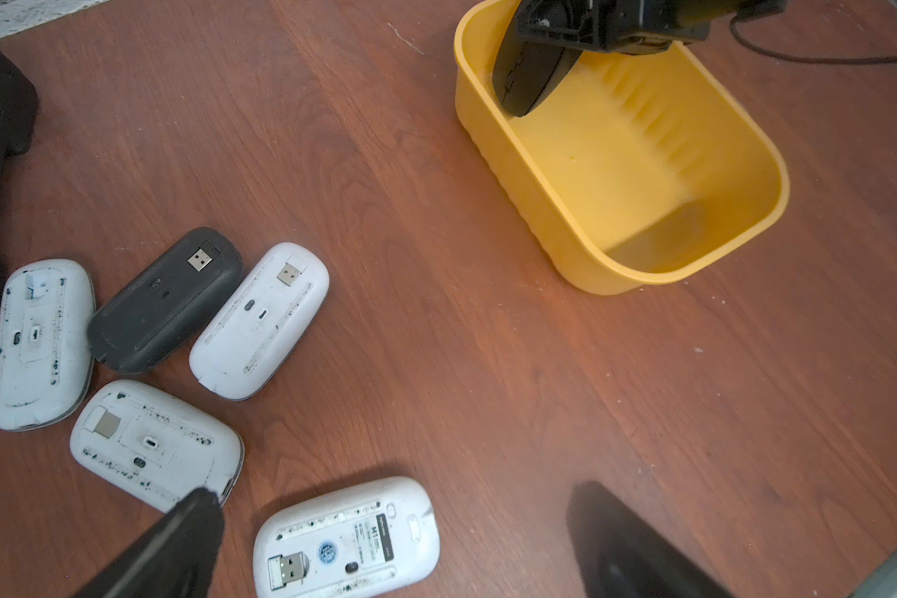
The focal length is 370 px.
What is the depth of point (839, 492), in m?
0.26
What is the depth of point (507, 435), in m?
0.26
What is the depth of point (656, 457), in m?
0.26
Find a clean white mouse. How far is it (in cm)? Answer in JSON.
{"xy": [239, 350], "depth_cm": 25.0}
